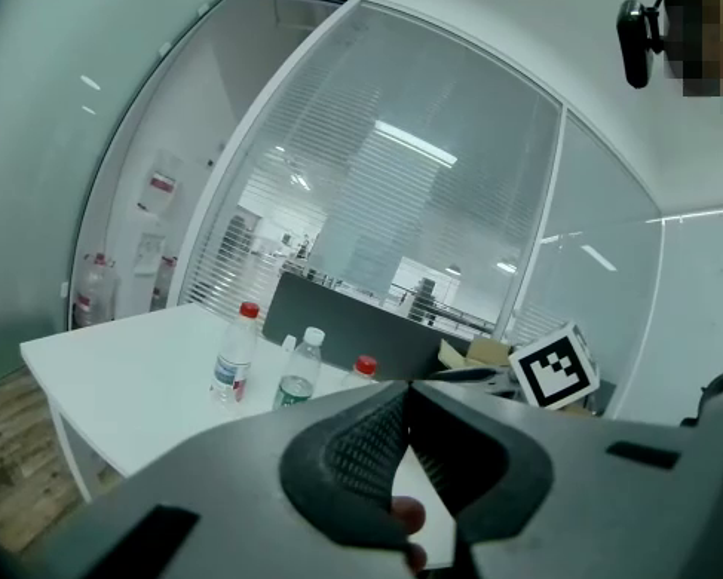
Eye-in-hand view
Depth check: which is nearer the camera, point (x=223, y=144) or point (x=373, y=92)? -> Point (x=373, y=92)
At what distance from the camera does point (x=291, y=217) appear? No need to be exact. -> ~79 centimetres
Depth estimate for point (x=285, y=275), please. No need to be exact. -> ~74 centimetres
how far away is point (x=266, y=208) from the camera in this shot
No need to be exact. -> ~78 centimetres
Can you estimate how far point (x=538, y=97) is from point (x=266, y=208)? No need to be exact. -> ~144 centimetres
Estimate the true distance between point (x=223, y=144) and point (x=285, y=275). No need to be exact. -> ~216 centimetres
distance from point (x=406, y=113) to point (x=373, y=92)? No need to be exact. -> ~17 centimetres
